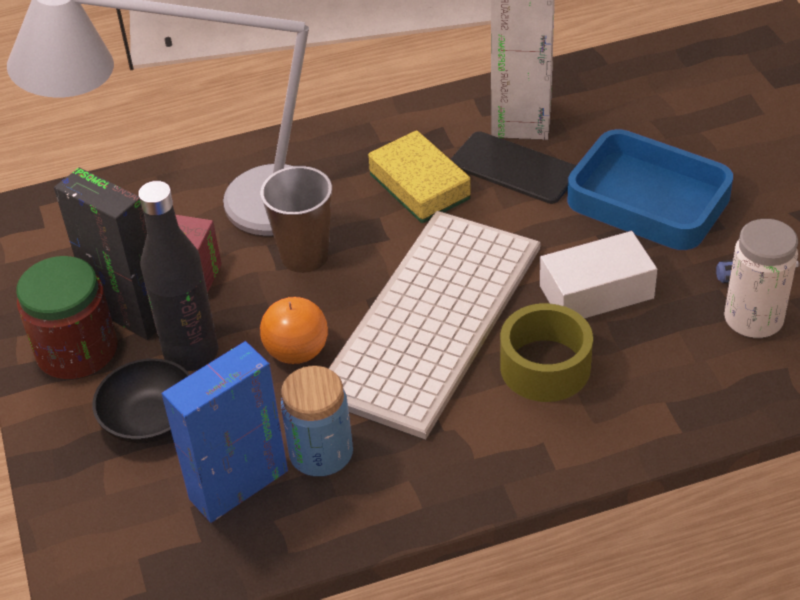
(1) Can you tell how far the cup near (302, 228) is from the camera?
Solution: 1.58 m.
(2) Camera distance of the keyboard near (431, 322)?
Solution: 1.55 m.
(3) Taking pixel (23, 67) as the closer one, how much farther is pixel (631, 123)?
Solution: 0.27 m.
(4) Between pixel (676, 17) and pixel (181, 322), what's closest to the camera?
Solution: Pixel (181, 322).
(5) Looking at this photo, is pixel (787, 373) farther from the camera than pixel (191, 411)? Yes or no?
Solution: Yes.
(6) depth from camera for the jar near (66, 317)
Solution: 1.48 m.
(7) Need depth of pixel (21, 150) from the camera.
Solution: 3.08 m.
